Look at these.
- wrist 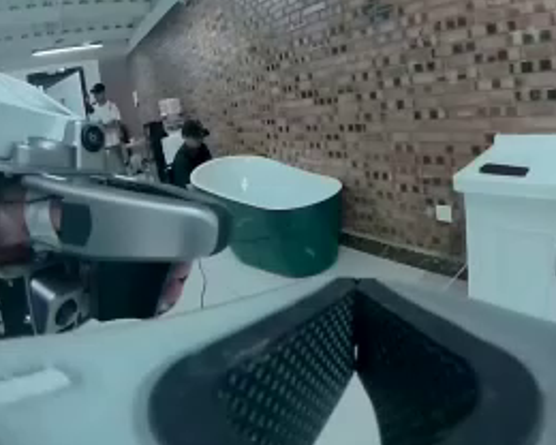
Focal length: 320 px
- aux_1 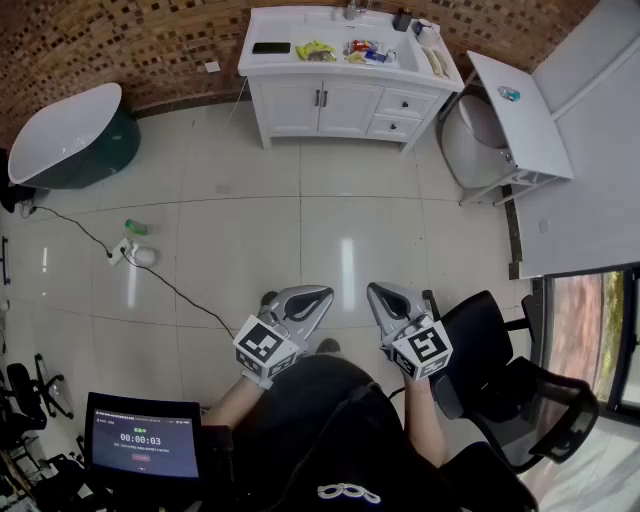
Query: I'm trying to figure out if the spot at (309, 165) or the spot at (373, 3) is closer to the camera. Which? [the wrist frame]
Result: The spot at (373, 3), it seems.
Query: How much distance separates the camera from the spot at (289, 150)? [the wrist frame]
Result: Maybe 247 centimeters.
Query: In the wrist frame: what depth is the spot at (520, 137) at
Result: The depth is 107 centimeters.
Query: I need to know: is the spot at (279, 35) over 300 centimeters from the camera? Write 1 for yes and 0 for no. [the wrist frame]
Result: 0
